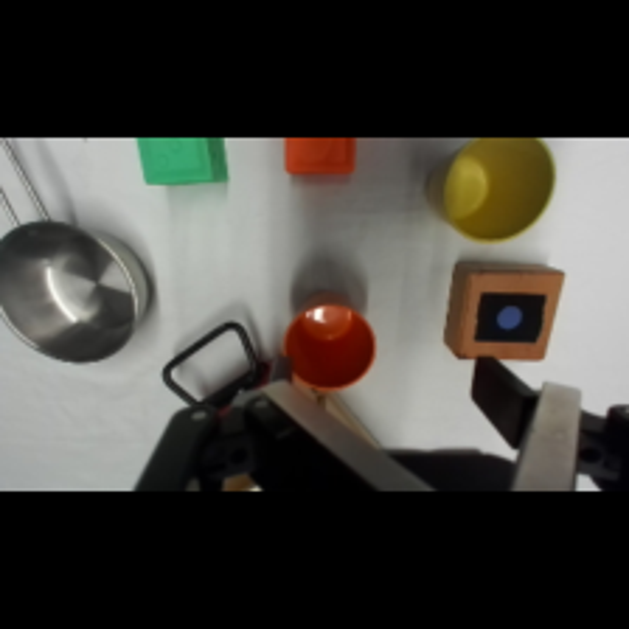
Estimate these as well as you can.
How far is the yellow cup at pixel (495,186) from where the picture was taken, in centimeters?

about 30.2 cm

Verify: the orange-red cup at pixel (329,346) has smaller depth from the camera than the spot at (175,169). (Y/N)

N

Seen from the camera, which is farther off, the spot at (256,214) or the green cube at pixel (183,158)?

the spot at (256,214)

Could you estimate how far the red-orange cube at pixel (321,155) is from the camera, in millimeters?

about 262 mm

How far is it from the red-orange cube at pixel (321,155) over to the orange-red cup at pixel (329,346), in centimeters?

about 17.7 cm

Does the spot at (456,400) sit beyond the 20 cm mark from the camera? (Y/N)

Y

